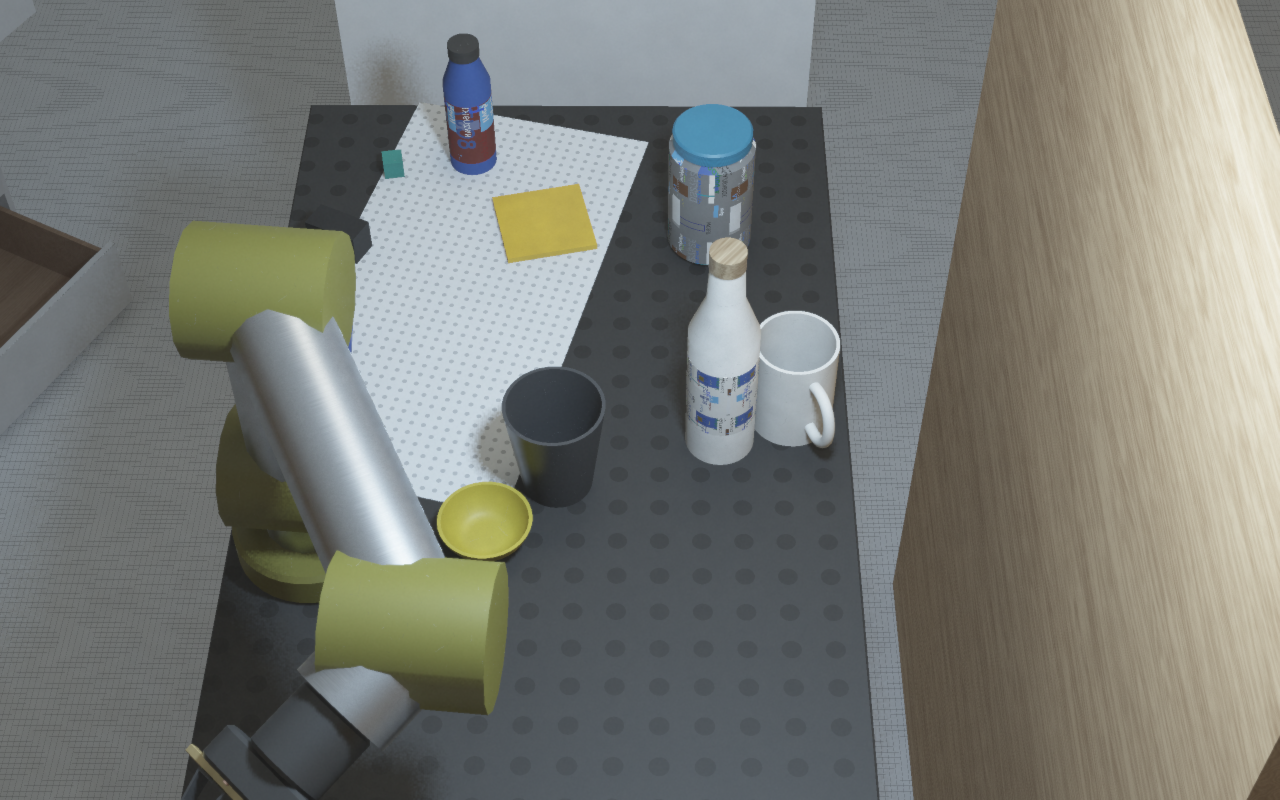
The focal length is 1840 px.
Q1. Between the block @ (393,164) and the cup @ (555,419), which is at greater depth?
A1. The block.

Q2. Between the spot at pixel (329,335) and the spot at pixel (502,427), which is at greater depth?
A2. The spot at pixel (502,427).

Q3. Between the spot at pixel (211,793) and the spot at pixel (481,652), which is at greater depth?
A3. The spot at pixel (211,793).

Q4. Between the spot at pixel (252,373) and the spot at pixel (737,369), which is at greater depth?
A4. The spot at pixel (737,369).

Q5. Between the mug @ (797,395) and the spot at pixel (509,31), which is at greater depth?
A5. The spot at pixel (509,31).

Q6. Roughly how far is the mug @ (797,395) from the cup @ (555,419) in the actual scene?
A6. 0.21 m.

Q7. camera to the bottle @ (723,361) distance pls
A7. 1.49 m.

